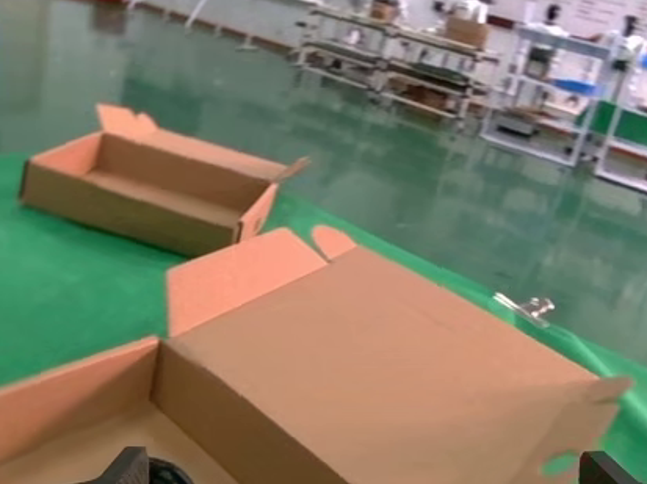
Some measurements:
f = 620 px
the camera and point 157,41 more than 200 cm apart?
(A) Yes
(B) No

A

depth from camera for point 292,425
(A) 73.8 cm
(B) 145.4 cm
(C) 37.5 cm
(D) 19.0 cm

C

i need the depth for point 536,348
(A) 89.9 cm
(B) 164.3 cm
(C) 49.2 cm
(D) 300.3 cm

C

